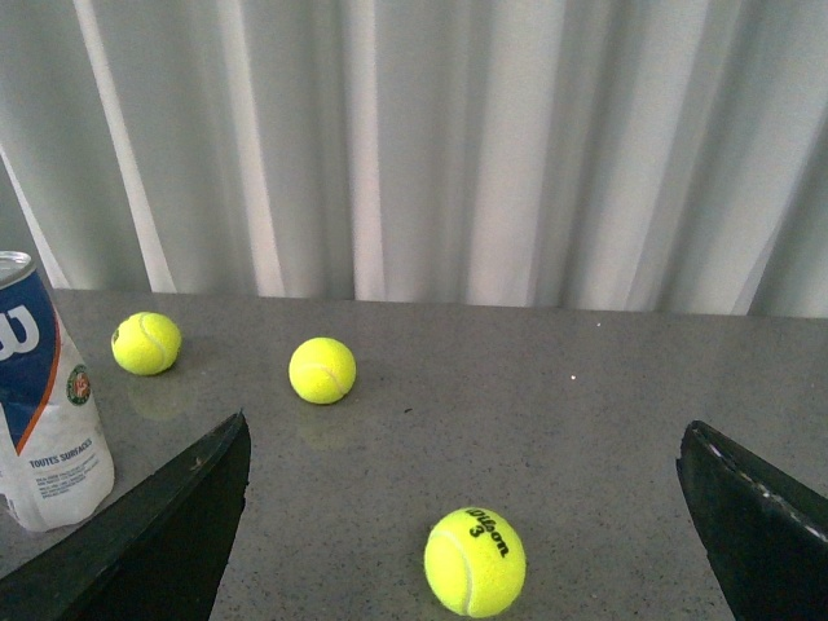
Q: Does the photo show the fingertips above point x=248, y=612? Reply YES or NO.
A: YES
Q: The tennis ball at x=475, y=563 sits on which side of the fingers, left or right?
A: right
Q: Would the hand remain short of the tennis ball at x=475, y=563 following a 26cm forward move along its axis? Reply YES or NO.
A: NO
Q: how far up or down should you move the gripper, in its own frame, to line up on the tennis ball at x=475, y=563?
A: down 22.0cm
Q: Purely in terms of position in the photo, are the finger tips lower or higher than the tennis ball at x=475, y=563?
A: higher
